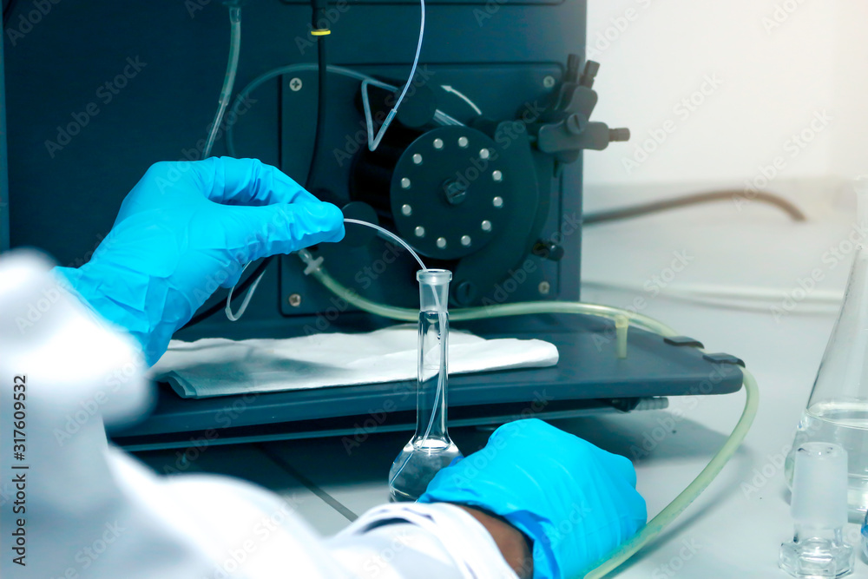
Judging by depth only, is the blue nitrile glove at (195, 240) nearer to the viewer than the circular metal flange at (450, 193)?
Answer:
Yep
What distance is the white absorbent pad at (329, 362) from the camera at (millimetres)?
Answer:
759 mm
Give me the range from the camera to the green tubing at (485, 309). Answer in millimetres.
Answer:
879 mm
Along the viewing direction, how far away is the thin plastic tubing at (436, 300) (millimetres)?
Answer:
685 mm
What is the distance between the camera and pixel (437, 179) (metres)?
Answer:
0.835 m
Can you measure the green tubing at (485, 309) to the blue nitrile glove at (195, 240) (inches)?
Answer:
10.1 in
